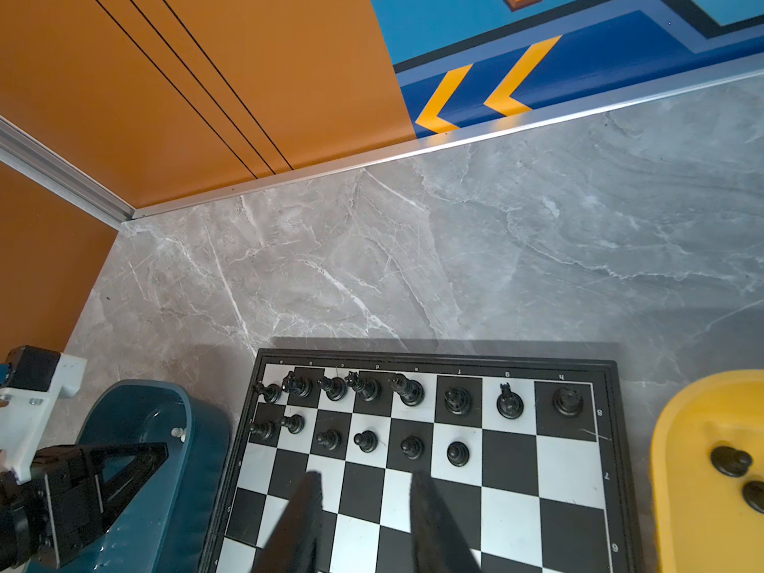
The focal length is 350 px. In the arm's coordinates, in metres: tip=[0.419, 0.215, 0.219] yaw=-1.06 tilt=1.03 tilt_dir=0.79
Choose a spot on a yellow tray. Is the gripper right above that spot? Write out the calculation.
Yellow tray: pixel (736, 381)
Going straight down, the gripper lands at: (471, 490)
Offset right in the image: about 0.142 m
Offset up in the image: about 0.043 m
Image right, in the arm's axes = (cos(yaw), sin(yaw)) = (cos(-1.06), sin(-1.06)) = (0.489, -0.872)
Image up, in the arm's axes = (-sin(yaw), cos(yaw)) = (0.872, 0.489)
Move = offset right * image right + offset up * image up = 0.142 * (0.489, -0.872) + 0.043 * (0.872, 0.489) = (0.107, -0.103) m
New position = tip + move = (0.419, 0.215) + (0.107, -0.103) = (0.526, 0.112) m
Length of the move = sqrt(0.107^2 + (-0.103)^2) = 0.149 m
Lined up (within 0.02 m)? 0.149 >= 0.02, so no
